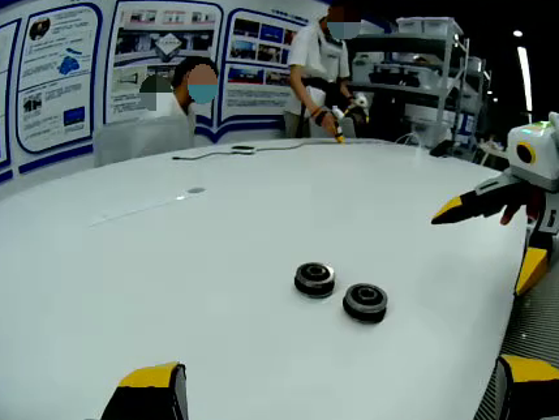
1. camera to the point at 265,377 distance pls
I'd estimate 182 mm.
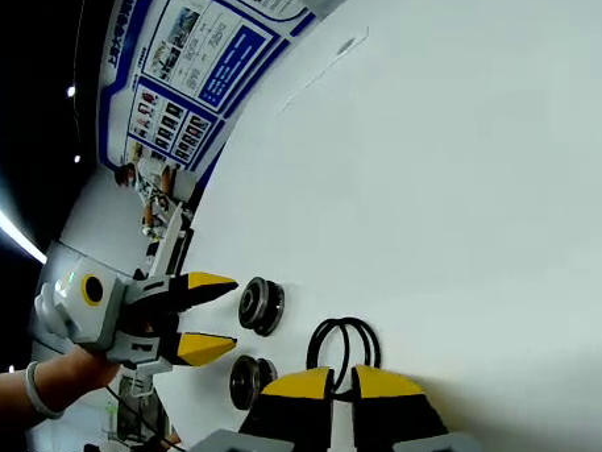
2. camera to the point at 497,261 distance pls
I'd estimate 88 mm.
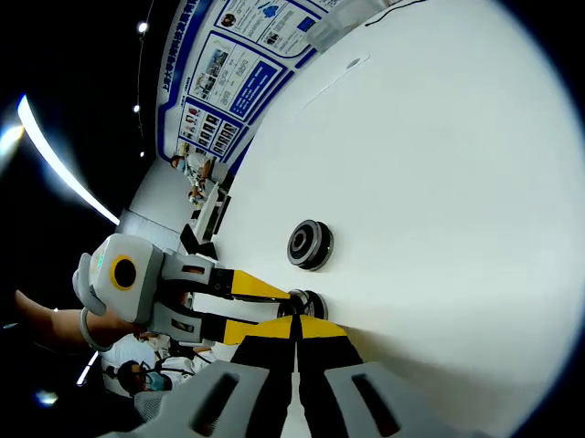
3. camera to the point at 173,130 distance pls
I'd estimate 2704 mm.
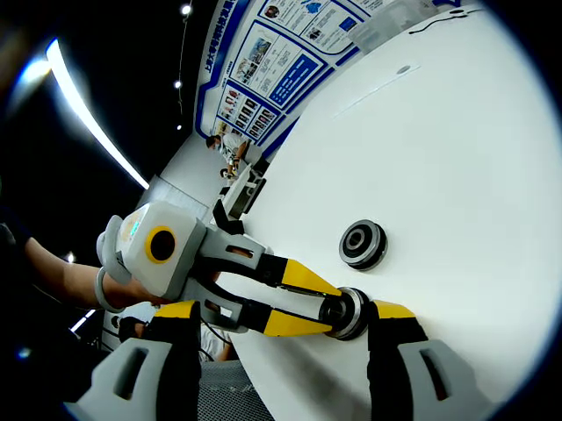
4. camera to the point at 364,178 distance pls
I'd estimate 211 mm.
